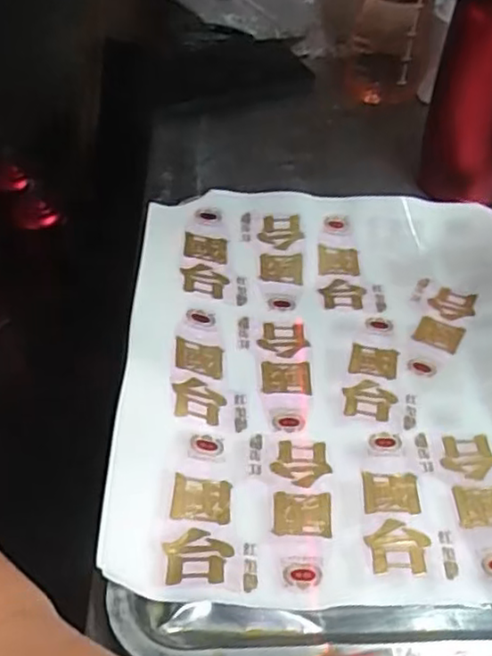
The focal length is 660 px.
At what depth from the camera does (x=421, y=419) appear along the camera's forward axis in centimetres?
39.1

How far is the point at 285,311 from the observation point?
0.45 metres

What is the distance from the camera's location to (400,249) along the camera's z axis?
1.628 feet

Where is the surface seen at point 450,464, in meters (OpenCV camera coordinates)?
(0.117, 0.078, 0.369)

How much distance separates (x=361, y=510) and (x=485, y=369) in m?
0.13

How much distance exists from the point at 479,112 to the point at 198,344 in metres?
0.29

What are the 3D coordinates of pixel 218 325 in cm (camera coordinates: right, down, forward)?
(-1.7, -0.1, 43.5)

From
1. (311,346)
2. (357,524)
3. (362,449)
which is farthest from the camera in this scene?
(311,346)

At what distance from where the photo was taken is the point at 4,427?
99.0cm

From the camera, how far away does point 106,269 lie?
0.93 metres

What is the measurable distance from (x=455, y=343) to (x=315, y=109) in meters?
0.34

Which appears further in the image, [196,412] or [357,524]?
[196,412]

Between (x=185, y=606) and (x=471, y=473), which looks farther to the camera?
(x=471, y=473)

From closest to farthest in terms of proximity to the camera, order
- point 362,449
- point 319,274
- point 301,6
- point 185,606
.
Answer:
1. point 185,606
2. point 362,449
3. point 319,274
4. point 301,6

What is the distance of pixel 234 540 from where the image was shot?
33.3 cm

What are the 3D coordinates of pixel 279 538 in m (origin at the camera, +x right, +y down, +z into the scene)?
(0.017, 0.108, 0.337)

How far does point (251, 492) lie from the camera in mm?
357

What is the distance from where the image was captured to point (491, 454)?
0.37 m

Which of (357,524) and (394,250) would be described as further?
(394,250)

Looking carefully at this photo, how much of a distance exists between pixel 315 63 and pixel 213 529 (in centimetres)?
55.9

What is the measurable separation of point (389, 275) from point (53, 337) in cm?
62.1

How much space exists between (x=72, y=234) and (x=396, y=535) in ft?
2.27

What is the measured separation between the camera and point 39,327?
3.178 ft
